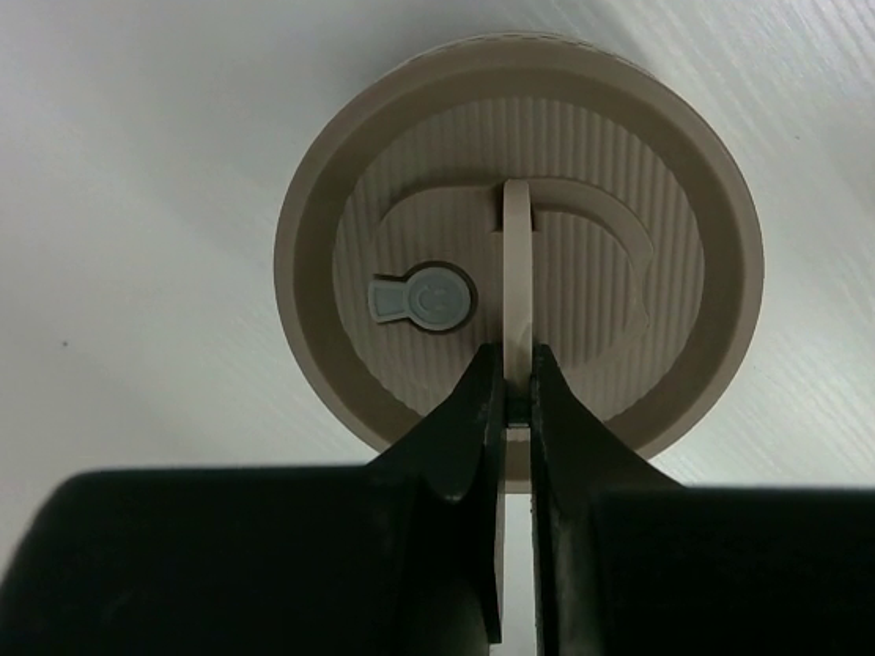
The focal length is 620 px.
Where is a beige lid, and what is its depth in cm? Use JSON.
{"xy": [649, 246], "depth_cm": 14.2}
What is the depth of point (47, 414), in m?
0.239
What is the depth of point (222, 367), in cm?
22.9
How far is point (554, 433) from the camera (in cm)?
9.0
